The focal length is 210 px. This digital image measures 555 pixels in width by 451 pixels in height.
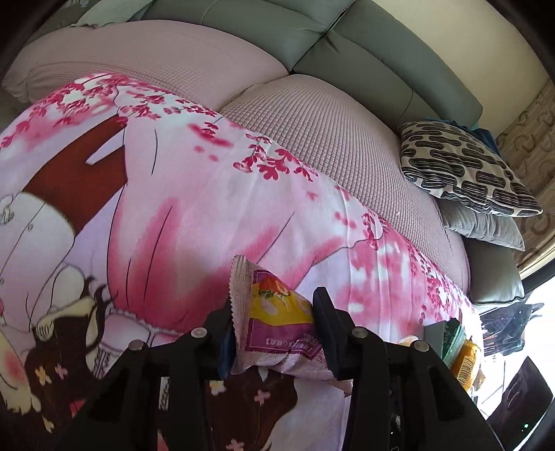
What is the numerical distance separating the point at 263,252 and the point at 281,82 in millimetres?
439

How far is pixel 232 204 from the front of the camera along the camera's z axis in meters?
0.160

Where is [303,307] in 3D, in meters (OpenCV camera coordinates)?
(0.014, 0.035, 0.105)

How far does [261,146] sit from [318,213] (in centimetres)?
9.4

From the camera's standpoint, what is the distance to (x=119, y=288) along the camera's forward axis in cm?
9.5

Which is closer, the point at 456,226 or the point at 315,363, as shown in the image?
the point at 315,363

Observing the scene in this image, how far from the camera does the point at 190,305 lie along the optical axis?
11.6 centimetres

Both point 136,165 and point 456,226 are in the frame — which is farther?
point 456,226

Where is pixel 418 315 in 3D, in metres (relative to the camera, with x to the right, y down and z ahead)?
(0.183, 0.098, 0.217)

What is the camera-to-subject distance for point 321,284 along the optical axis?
17.0cm

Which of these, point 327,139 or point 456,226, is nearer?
point 327,139

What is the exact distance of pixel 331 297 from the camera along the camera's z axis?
0.169 metres

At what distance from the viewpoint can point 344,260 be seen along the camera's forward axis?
0.642 ft

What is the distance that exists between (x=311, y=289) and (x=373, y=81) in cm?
76.3

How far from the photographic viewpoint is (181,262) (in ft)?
0.400

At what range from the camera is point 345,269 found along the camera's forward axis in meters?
0.191

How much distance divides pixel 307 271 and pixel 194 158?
134 mm

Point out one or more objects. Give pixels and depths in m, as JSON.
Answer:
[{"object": "pink floral blanket", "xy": [208, 208], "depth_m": 0.147}, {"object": "pink-purple snack packet", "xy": [278, 309], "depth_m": 0.096}]
